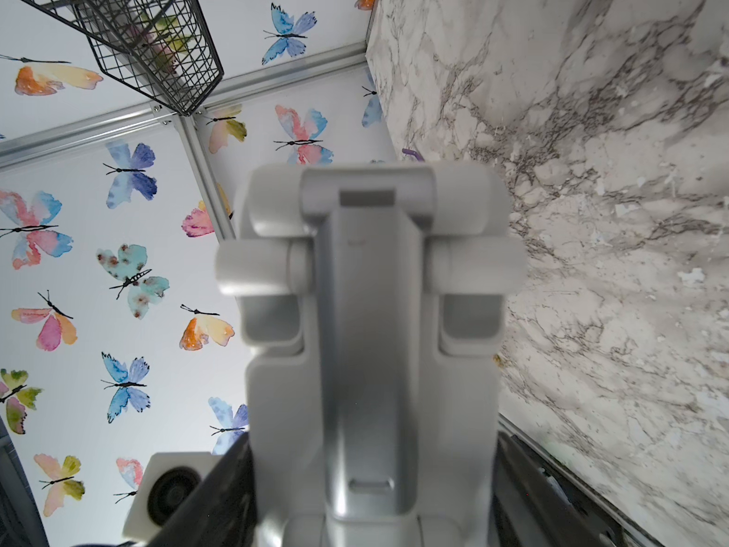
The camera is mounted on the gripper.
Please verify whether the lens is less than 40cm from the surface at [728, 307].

yes

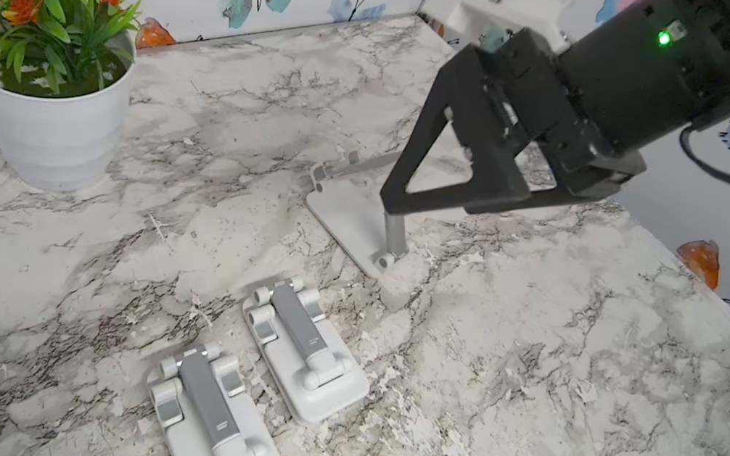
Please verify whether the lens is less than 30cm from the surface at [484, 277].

no

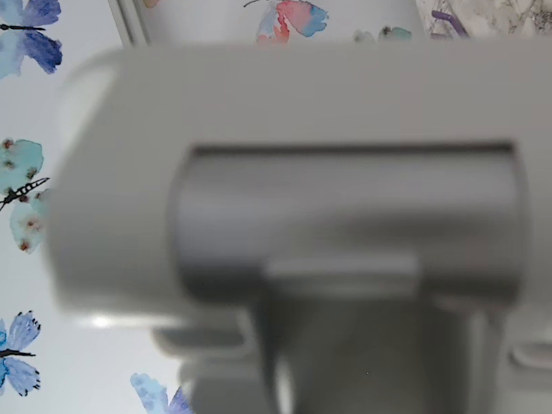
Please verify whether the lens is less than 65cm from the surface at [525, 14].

yes

